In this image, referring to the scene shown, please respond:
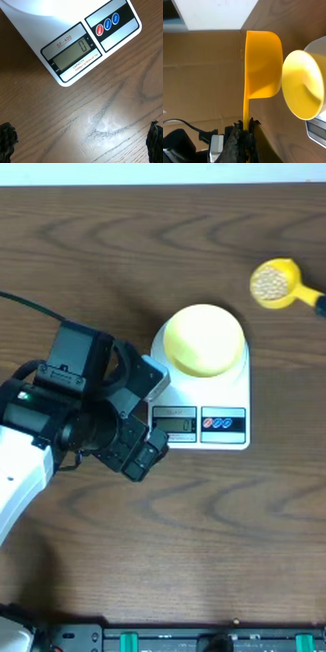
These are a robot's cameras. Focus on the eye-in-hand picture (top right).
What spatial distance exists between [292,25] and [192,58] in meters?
0.730

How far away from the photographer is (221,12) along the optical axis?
72.7 cm

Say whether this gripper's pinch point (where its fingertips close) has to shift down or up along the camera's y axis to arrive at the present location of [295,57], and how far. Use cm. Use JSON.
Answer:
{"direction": "up", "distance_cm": 7.7}

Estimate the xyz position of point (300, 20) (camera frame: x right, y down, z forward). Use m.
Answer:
(0.139, -0.150, 0.361)

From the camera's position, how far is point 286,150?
49.6cm

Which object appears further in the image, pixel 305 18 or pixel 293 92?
pixel 305 18

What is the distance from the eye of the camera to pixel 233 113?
1.027m

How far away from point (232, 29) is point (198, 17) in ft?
0.944

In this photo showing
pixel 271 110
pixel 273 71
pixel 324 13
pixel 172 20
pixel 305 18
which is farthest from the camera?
pixel 172 20

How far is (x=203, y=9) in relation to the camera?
2.263 ft

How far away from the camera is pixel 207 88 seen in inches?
38.63

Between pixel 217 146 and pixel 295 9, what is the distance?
37.3cm

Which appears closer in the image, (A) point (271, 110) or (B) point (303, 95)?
(B) point (303, 95)

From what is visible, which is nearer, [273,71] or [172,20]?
[273,71]

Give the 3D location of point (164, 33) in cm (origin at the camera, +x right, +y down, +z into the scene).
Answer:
(-50.6, -30.5, 91.5)

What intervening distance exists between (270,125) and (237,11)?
563mm

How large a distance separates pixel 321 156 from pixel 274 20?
0.420 m

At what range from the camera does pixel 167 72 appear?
92.4 cm

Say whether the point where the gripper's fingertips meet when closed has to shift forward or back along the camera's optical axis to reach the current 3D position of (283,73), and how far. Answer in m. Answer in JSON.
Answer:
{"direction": "forward", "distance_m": 0.206}

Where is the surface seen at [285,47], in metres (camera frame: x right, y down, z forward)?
(0.124, -0.103, 0.442)

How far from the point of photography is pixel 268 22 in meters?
0.547

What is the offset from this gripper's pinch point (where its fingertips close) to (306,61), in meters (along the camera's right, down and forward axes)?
(0.118, -0.072, 0.179)

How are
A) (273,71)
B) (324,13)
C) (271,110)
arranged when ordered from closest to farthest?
(273,71), (324,13), (271,110)

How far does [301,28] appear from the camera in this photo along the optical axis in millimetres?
362

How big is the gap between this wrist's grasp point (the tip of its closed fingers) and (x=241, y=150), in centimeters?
2.8

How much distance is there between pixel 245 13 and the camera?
75.7 centimetres

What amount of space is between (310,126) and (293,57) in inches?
6.76
